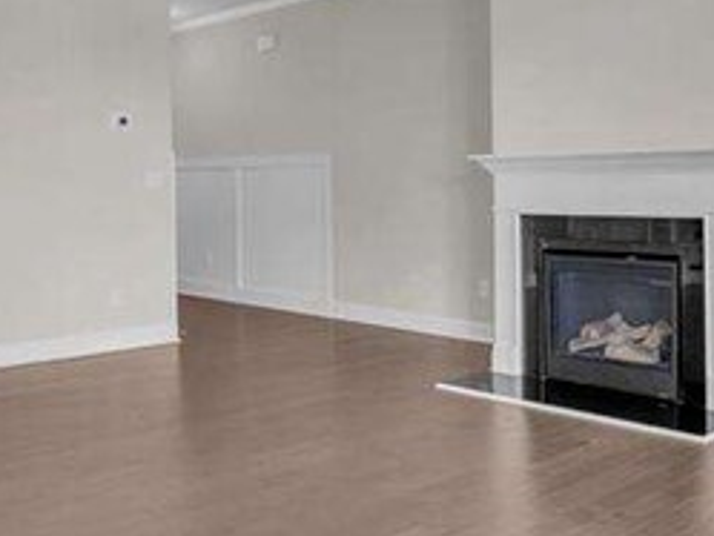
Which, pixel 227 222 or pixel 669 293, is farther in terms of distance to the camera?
pixel 227 222

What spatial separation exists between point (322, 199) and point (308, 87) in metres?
1.00

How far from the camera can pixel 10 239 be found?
5.75 metres

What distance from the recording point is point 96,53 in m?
6.07

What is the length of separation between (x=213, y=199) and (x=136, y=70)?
8.90 ft

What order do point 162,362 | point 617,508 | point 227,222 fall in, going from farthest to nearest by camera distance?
1. point 227,222
2. point 162,362
3. point 617,508

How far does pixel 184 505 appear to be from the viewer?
129 inches

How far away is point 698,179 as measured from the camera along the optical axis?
4359 millimetres

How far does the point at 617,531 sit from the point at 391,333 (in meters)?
3.89

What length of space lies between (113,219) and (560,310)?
10.4ft

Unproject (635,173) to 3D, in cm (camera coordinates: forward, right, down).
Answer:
(460, 144, -50)

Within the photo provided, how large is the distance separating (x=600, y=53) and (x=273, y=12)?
157 inches

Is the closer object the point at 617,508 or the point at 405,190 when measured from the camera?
the point at 617,508

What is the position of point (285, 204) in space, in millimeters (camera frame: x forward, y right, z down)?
(8044, -653, -593)

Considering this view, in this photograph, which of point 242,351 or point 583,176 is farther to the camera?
point 242,351

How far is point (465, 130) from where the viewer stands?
648 centimetres

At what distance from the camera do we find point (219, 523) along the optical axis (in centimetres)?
312

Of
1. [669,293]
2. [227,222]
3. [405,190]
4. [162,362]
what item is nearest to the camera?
[669,293]

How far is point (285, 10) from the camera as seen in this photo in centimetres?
784

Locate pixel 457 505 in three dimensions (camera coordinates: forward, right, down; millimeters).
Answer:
(3251, 355, 834)

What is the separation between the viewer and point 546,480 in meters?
3.51

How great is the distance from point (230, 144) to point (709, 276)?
5330mm

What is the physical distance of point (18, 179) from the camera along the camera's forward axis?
5760 millimetres
